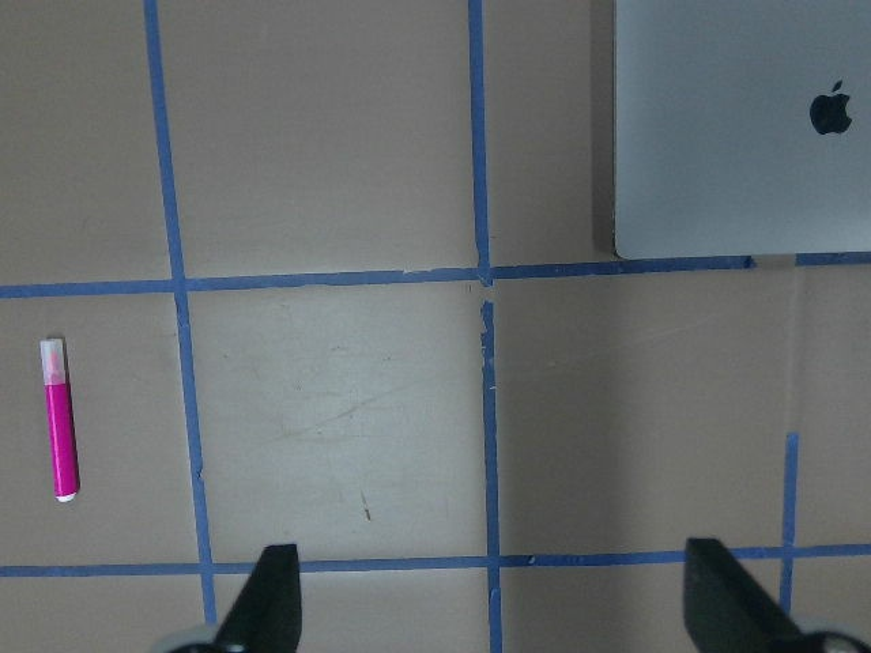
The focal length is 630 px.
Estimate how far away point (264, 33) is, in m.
0.46
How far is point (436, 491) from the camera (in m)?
0.51
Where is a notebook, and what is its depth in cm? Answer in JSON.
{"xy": [735, 121], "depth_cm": 45.4}
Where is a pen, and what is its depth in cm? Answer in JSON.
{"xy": [59, 418], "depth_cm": 50.2}
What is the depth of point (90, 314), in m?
0.49
